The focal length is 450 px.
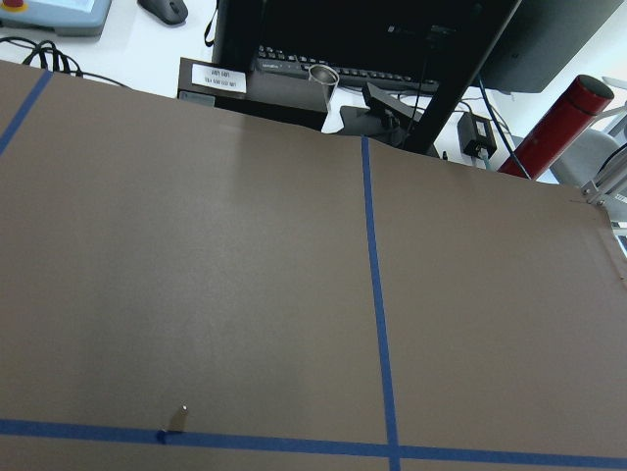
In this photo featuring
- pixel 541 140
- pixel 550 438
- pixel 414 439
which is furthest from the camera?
pixel 541 140

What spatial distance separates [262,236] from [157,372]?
169 millimetres

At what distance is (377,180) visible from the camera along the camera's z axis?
57.6 centimetres

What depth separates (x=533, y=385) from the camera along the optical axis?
46.0 cm

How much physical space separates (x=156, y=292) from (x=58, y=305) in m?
0.08

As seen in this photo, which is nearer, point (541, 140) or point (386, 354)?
point (386, 354)

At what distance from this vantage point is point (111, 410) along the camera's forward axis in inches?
13.24

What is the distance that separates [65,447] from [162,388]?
0.242 ft

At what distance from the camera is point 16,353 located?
0.34 meters

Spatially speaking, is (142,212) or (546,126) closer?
(142,212)

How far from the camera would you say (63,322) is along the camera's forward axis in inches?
14.33

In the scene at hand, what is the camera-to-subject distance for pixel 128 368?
35.8cm

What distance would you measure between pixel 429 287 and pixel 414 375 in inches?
4.16

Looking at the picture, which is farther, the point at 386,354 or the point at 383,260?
the point at 383,260

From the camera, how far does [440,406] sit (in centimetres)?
41.6

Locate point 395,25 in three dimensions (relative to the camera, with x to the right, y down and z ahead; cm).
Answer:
(11.3, -29.0, 62.9)

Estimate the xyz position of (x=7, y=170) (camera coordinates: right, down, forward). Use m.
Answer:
(-0.294, -0.061, 0.432)

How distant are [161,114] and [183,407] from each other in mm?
342

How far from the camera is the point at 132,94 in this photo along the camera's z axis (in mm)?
541

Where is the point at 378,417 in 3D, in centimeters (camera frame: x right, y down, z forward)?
(5.6, 15.9, 39.3)

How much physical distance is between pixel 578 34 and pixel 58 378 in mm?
825

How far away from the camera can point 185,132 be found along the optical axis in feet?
1.73

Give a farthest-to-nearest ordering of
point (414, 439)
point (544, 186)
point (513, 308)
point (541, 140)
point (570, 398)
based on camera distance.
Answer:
point (541, 140) > point (544, 186) > point (513, 308) > point (570, 398) > point (414, 439)
